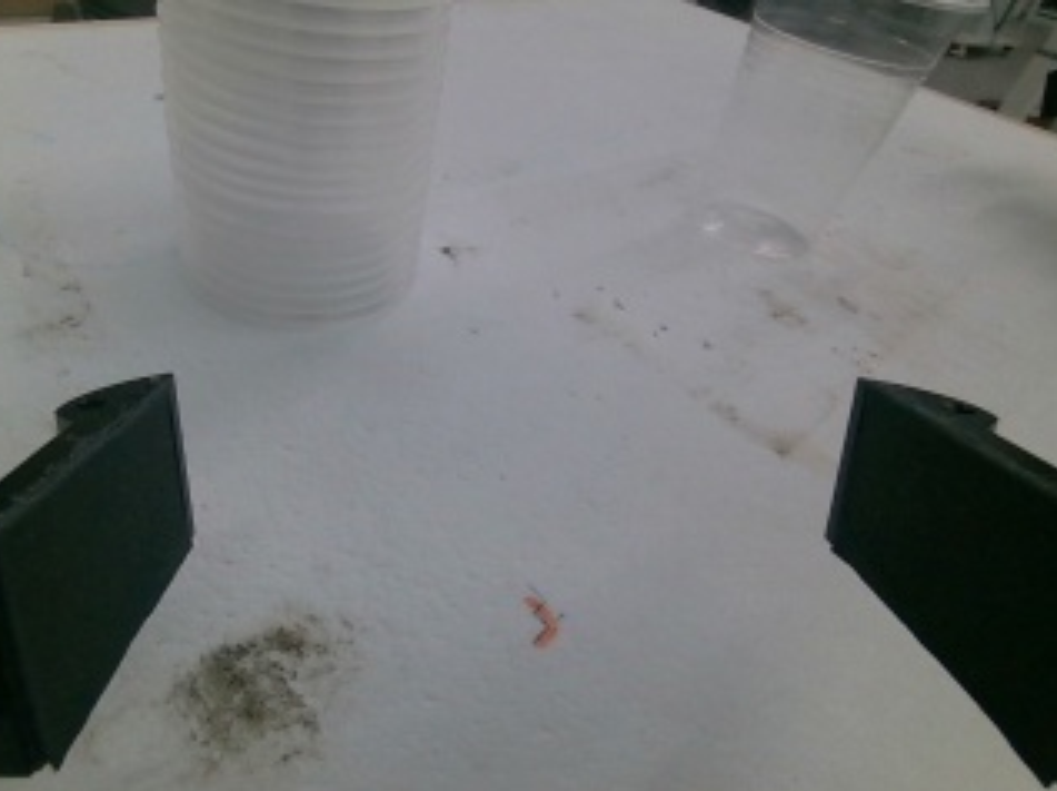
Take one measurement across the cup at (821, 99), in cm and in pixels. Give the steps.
True size ≈ 5.8 cm
Edges: (747, 44), (878, 142)
Size in the image = sqrt((878 - 747)^2 + (142 - 44)^2) = 164 px
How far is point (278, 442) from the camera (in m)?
0.169
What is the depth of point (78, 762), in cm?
11.2
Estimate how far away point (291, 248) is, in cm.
18.6
